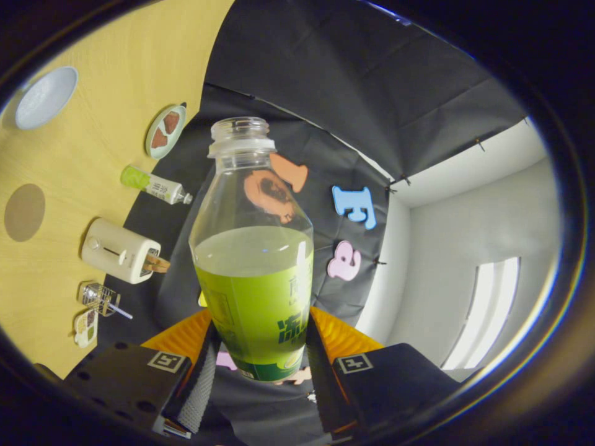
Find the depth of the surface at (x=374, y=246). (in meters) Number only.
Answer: 1.266
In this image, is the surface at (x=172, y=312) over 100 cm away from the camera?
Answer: Nope
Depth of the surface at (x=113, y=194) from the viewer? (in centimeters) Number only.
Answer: 36.4
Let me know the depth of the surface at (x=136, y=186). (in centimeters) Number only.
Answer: 40.8
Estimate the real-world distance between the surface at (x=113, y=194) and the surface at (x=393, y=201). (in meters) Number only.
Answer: 2.003
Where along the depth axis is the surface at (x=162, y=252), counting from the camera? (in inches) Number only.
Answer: 23.7
